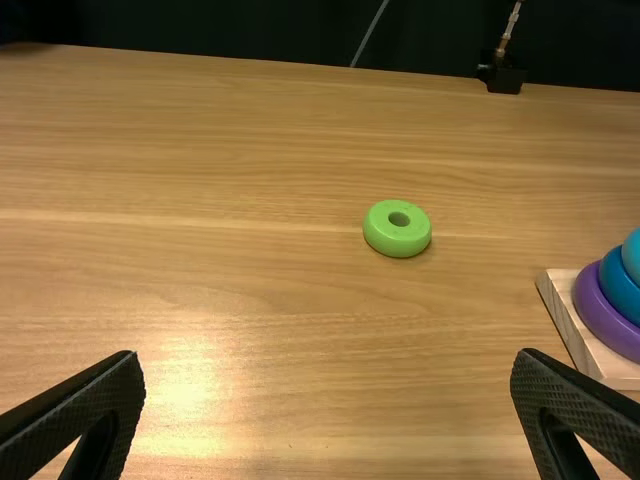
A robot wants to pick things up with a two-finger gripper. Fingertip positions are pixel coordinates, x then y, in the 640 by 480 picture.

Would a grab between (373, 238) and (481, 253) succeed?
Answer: No

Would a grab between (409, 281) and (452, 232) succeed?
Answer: No

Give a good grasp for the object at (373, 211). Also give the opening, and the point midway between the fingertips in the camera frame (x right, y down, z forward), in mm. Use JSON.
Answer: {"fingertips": [[350, 221], [441, 247]], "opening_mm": 74, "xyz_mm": [56, -3, 307]}

